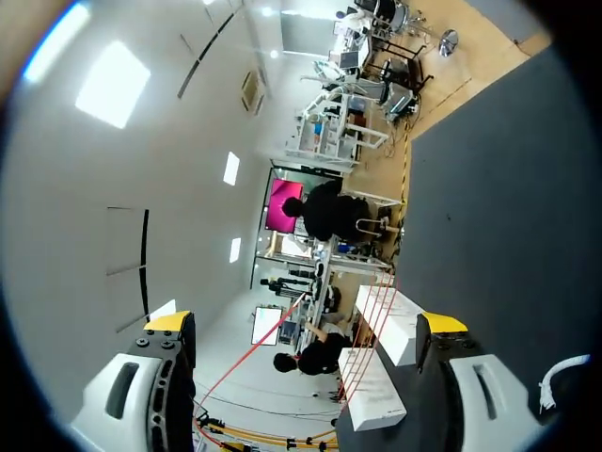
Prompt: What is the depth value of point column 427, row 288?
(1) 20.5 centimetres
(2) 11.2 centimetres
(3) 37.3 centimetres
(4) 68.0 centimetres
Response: 3

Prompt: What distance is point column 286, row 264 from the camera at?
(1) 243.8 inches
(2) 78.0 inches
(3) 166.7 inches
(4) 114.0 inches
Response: 1

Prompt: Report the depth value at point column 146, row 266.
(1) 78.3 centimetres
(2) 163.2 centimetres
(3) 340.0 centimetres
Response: 2

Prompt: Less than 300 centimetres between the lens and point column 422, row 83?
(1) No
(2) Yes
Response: 2

